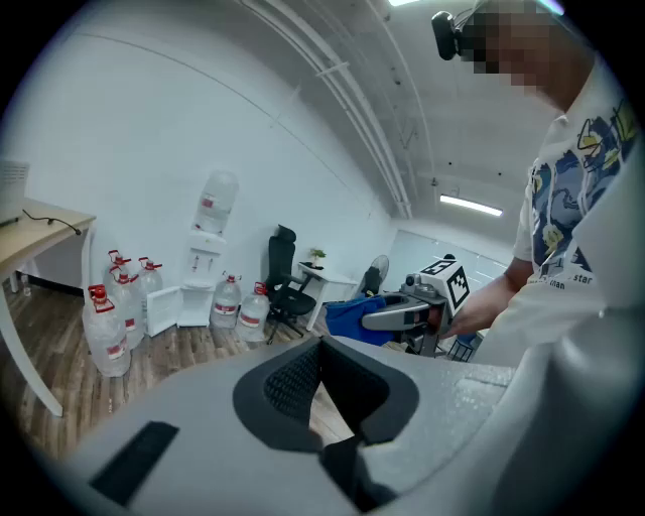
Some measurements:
estimated depth of the spot at pixel [208, 143]:
0.95 meters.
the spot at pixel [367, 153] camera range:
2.53 meters.
distance from the spot at pixel [208, 143] to the spot at pixel [287, 172]:
0.90 meters.
the spot at pixel [355, 198] depth estimate:
2.68 meters.
extra camera distance the spot at pixel [287, 172] compared to the spot at pixel [194, 328]:
0.56 meters.
foreground pick, the spot at pixel [438, 276] vs the spot at pixel [354, 131]:
The spot at pixel [438, 276].
the spot at pixel [354, 131]–the spot at pixel [355, 198] distance:
1.18 meters.
